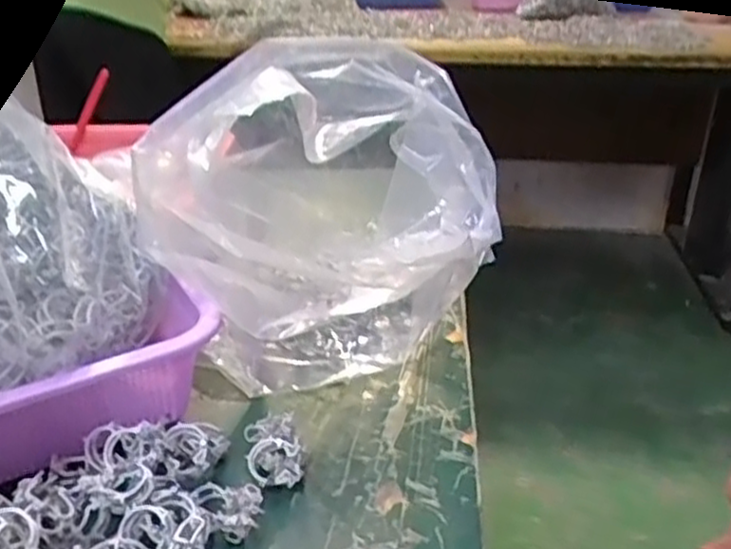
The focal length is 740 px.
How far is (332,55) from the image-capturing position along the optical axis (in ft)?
1.468

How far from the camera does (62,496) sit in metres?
0.346

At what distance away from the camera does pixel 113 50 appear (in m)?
1.236

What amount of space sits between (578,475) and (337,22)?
1006 millimetres

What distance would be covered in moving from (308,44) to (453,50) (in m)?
0.978

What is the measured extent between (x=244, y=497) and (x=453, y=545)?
0.343ft

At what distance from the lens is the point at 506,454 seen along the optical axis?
145.8 centimetres

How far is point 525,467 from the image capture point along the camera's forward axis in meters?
1.423

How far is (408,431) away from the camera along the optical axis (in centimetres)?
43.5

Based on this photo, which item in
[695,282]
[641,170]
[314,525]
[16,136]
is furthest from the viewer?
[641,170]

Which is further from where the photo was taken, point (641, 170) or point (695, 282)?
point (641, 170)

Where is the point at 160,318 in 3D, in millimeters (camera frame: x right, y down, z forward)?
(-128, 28, 462)

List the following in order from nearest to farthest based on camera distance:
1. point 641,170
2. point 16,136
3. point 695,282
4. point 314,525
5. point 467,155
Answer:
point 314,525, point 16,136, point 467,155, point 695,282, point 641,170

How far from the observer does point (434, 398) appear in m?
0.462

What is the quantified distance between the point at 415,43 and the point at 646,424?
3.139 feet

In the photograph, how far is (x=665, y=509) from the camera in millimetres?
1297

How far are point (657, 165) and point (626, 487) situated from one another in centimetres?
115.1

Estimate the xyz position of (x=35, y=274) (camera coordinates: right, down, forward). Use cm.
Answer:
(-18.2, 0.0, 40.6)

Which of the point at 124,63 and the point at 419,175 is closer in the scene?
the point at 419,175

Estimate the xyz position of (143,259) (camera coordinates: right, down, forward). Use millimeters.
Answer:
(-133, -9, 443)

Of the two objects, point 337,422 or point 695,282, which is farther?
point 695,282

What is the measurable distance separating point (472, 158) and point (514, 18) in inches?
38.14

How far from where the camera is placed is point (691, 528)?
1.259 meters
